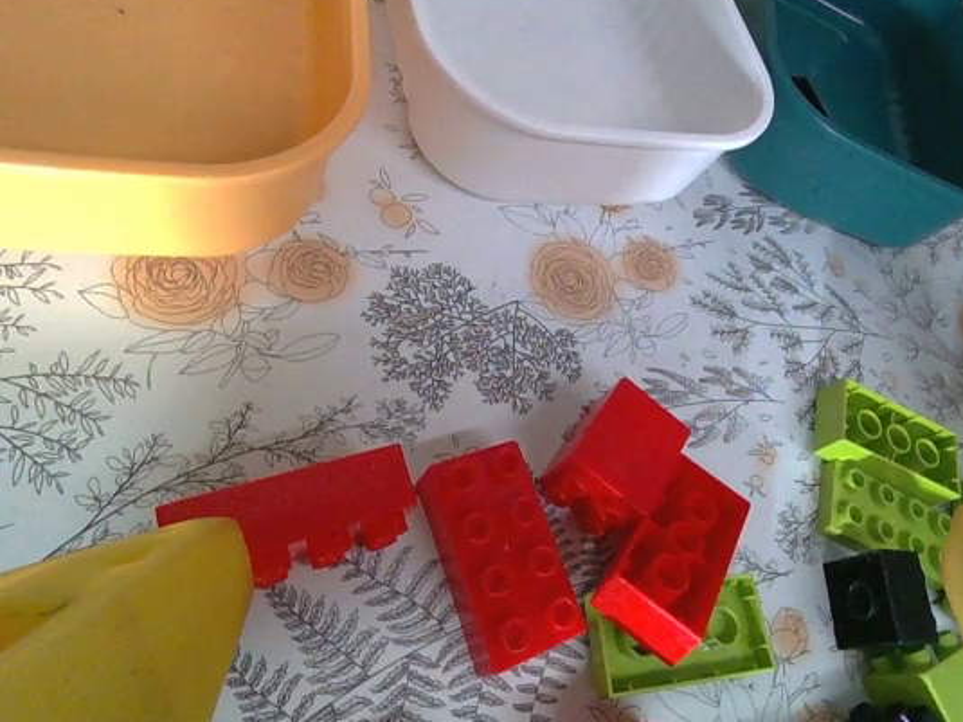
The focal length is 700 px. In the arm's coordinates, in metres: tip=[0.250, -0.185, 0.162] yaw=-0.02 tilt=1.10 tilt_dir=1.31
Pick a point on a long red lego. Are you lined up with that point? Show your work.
Long red lego: pixel (657, 595)
Going straight down, the gripper lands at: (388, 667)
Offset right in the image ≈ 0.071 m
Offset up in the image ≈ 0.017 m
Image right, in the arm's axes = (cos(yaw), sin(yaw)) = (cos(-0.02), sin(-0.02)) = (1.000, -0.020)
Image up, in the arm's axes = (-sin(yaw), cos(yaw)) = (0.020, 1.000)
Move = offset right · image right + offset up · image up = 0.071 · (1.000, -0.020) + 0.017 · (0.020, 1.000) = (0.071, 0.016) m
Goal = tip + move = (0.250, -0.185) + (0.071, 0.016) = (0.321, -0.169) m
Length of the move = √(0.071² + 0.016²) = 0.073 m
Lined up (within 0.02 m)? 0.073 ≥ 0.02, so no
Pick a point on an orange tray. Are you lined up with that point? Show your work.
Orange tray: pixel (186, 0)
Going straight down, the gripper lands at: (388, 667)
Offset right in the image ≈ -0.121 m
Offset up in the image ≈ 0.237 m
Image right, in the arm's axes = (cos(yaw), sin(yaw)) = (cos(-0.02), sin(-0.02)) = (1.000, -0.020)
Image up, in the arm's axes = (-sin(yaw), cos(yaw)) = (0.020, 1.000)
Move = offset right · image right + offset up · image up = -0.121 · (1.000, -0.020) + 0.237 · (0.020, 1.000) = (-0.116, 0.239) m
Goal = tip + move = (0.250, -0.185) + (-0.116, 0.239) = (0.134, 0.054) m
Length of the move = √((-0.116)² + 0.239²) = 0.266 m
Lined up (within 0.02 m)? 0.266 ≥ 0.02, so no
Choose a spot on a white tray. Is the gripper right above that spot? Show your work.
White tray: pixel (582, 65)
Going straight down, the gripper lands at: (388, 667)
Offset right in the image ≈ 0.057 m
Offset up in the image ≈ 0.282 m
Image right, in the arm's axes = (cos(yaw), sin(yaw)) = (cos(-0.02), sin(-0.02)) = (1.000, -0.020)
Image up, in the arm's axes = (-sin(yaw), cos(yaw)) = (0.020, 1.000)
Move = offset right · image right + offset up · image up = 0.057 · (1.000, -0.020) + 0.282 · (0.020, 1.000) = (0.063, 0.281) m
Goal = tip + move = (0.250, -0.185) + (0.063, 0.281) = (0.313, 0.096) m
Length of the move = √(0.063² + 0.281²) = 0.288 m
Lined up (within 0.02 m)? 0.288 ≥ 0.02, so no
